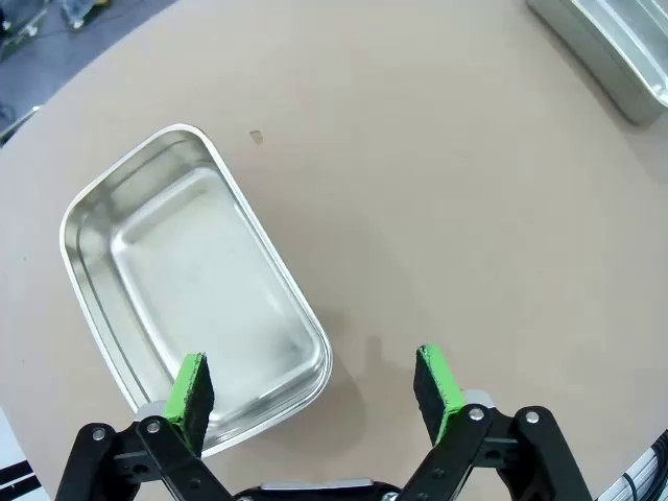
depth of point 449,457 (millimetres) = 80
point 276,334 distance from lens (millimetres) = 244
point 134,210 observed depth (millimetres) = 263
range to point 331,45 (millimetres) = 261
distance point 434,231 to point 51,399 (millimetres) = 346
